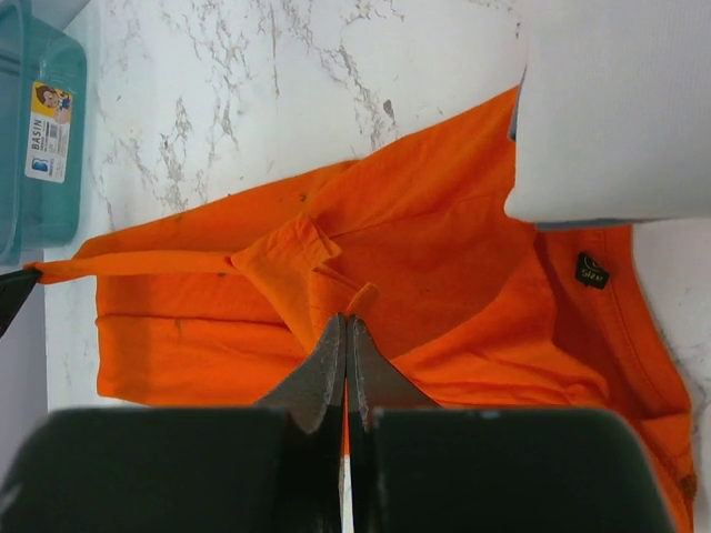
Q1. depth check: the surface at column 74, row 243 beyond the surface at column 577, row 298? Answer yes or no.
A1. yes

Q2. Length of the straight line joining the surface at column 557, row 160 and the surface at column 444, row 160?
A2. 16.2 cm

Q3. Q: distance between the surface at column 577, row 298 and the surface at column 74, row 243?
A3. 67.6 cm

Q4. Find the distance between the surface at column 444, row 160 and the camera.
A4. 26.8 cm

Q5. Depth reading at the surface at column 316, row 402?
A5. 7.9 cm

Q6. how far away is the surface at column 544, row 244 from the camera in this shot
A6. 23.5 cm

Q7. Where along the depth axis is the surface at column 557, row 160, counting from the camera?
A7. 11.1 cm

